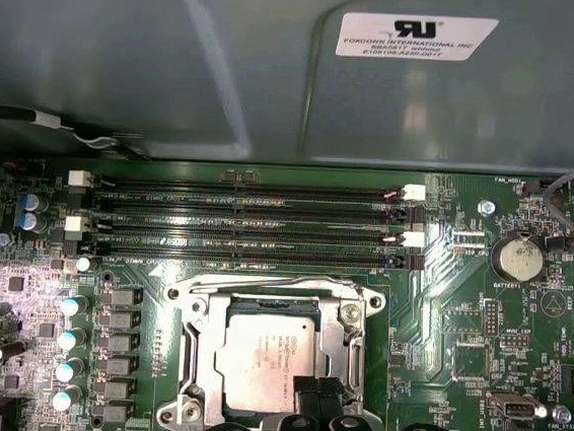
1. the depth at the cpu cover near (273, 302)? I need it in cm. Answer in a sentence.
Seen from the camera, the cpu cover near (273, 302) lies at a depth of 18.4cm.
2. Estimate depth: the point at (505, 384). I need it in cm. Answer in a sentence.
The picture puts the point at (505, 384) at a depth of 18.3cm.
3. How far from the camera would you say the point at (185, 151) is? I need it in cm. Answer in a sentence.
The point at (185, 151) appears at a camera distance of 19.0cm.
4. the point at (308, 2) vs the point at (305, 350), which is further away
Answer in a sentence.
Of the two, the point at (308, 2) and the point at (305, 350), the farther is the point at (305, 350).
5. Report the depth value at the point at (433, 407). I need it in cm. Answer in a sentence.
In this image, the depth of the point at (433, 407) is roughly 18.2cm.
